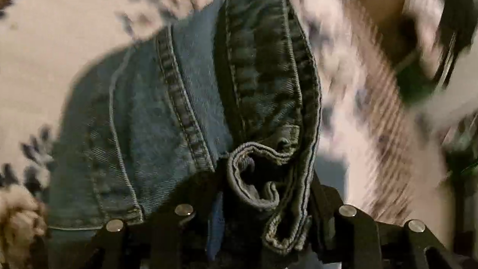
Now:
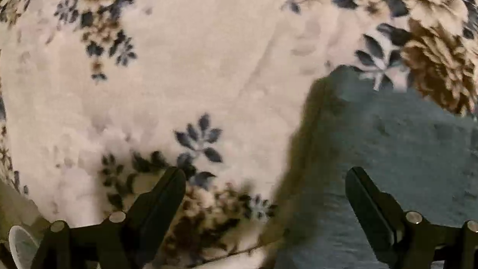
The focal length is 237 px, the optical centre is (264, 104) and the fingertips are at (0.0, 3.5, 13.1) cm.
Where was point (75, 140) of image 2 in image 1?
out of view
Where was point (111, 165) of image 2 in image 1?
out of view
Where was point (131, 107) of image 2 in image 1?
out of view
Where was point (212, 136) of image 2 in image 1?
[52, 149]
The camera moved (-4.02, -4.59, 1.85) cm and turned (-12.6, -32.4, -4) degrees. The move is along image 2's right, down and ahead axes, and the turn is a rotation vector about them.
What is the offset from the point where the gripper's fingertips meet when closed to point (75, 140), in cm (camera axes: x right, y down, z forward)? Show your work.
Same point in image 1: out of view, so can't triangulate
Depth ≈ 22.0 cm
Right of the camera ≈ -23.4 cm
Down from the camera ≈ 4.4 cm
Offset = (right, down, depth) - fingertips = (-23.4, 4.4, 22.0) - (0.0, 3.5, 13.1) = (-23.4, 0.9, 8.9) cm
Between the fingers? no
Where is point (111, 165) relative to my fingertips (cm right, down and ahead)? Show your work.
Same point in image 1: out of view, so can't triangulate
Depth ≈ 22.2 cm
Right of the camera ≈ -17.5 cm
Down from the camera ≈ 6.9 cm
Offset = (right, down, depth) - fingertips = (-17.5, 6.9, 22.2) - (0.0, 3.5, 13.1) = (-17.5, 3.4, 9.1) cm
Between the fingers? no
